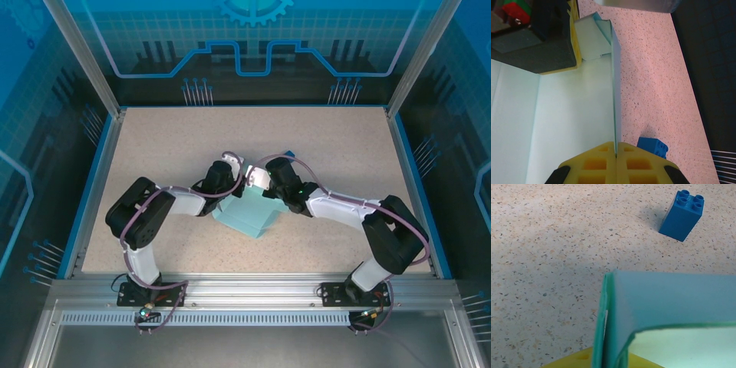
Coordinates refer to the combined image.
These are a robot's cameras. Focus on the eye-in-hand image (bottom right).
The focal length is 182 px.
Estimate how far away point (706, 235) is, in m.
0.23
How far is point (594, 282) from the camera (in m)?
0.17
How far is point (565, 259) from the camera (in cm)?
18.1
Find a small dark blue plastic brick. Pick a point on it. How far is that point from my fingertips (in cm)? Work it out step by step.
Where the fingertips would meet: at (602, 357), depth ≈ 9.3 cm
Small dark blue plastic brick: at (682, 215), depth ≈ 19.3 cm
Forward = object depth - fingertip depth = 19.3 - 9.3 = 10.0 cm
Right of the fingertips ≈ 8.7 cm
Down from the fingertips ≈ -11.6 cm
Straight-line distance = √(forward² + right² + down²) = √(10.0² + 8.7² + (-11.6)²) = 17.6 cm
